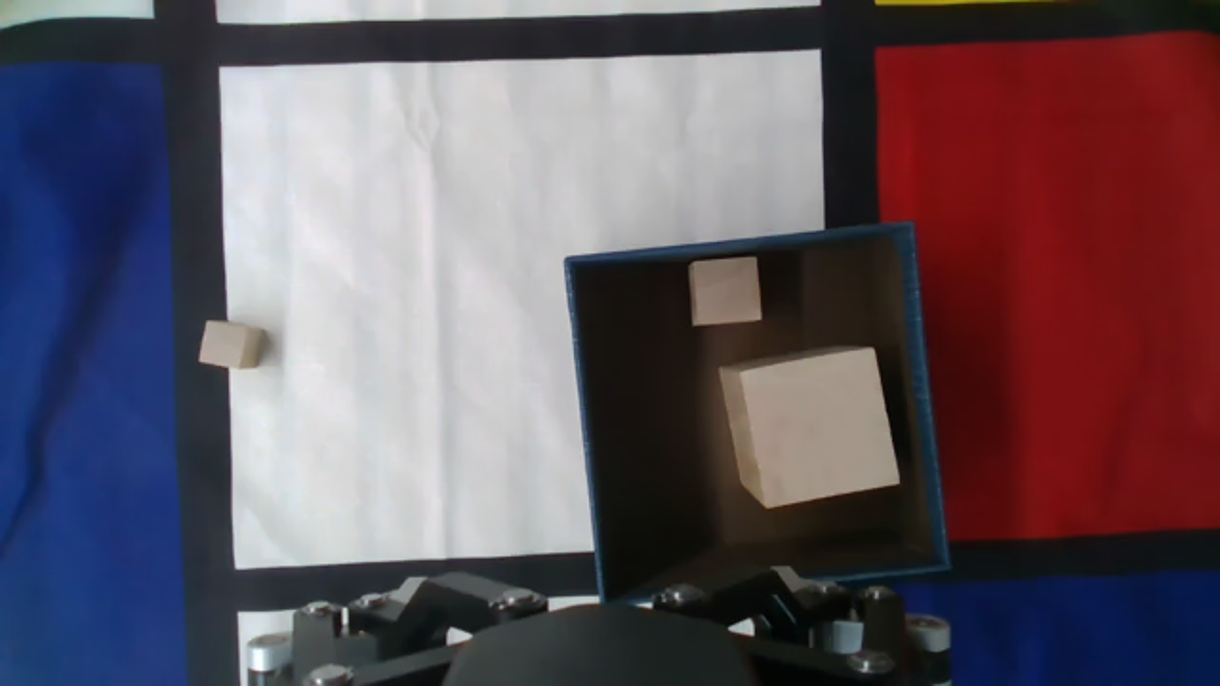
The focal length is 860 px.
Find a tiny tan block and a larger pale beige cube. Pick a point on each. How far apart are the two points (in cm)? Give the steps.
Tiny tan block: at (727, 298), depth ≈ 39.6 cm
Larger pale beige cube: at (803, 399), depth ≈ 36.4 cm
Difference in the image plane ≈ 5.2 cm
Depth difference = 39.6 - 36.4 = 3.2 cm
Total distance = √(difference in the image plane² + depth difference²) = √(5.2² + 3.2²) = 6.1 cm
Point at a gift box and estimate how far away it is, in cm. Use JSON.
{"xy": [683, 526], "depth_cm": 42.0}
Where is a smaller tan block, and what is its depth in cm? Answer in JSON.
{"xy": [231, 349], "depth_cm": 40.5}
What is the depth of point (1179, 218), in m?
0.432
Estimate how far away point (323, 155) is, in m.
0.422
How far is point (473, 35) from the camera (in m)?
0.424
